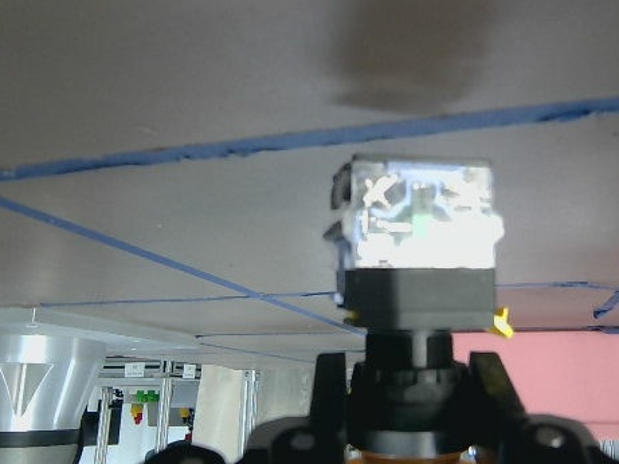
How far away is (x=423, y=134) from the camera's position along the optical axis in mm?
170

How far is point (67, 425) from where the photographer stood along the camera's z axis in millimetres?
630

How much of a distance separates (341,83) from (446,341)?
2.56 inches

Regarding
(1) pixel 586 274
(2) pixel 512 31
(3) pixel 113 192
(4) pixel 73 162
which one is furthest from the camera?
(1) pixel 586 274

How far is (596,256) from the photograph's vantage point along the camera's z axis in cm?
30.0

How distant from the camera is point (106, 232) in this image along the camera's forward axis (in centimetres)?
28.5

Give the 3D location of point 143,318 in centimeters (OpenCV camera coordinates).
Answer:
(-14.4, 7.5, 56.1)

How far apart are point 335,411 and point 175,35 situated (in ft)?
0.267

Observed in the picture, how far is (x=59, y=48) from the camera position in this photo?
0.136 metres

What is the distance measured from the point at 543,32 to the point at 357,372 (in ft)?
0.279

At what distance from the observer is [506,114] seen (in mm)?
155

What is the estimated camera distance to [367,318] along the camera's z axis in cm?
13.9

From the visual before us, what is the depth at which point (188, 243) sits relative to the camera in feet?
0.990

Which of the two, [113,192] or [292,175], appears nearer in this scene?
[292,175]

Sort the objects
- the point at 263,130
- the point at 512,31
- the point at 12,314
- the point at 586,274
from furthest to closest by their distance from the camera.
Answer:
the point at 12,314 → the point at 586,274 → the point at 263,130 → the point at 512,31

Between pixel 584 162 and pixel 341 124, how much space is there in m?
0.078

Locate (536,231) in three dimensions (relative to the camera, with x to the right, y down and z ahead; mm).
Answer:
(96, 0, 260)

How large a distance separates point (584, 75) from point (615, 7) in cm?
2.5

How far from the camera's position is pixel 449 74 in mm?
137

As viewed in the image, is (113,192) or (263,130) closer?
(263,130)

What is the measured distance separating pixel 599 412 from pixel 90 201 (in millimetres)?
503

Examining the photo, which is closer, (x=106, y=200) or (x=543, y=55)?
(x=543, y=55)

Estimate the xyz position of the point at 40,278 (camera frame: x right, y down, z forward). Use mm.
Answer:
(-162, 28, 395)
